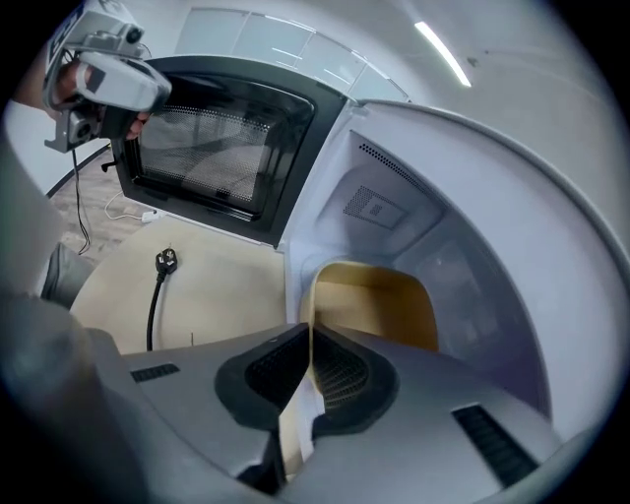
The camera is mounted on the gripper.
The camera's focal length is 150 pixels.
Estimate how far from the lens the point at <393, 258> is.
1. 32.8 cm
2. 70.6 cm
1. 32.8 cm
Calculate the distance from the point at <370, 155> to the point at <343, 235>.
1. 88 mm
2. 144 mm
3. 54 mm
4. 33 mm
2. 144 mm
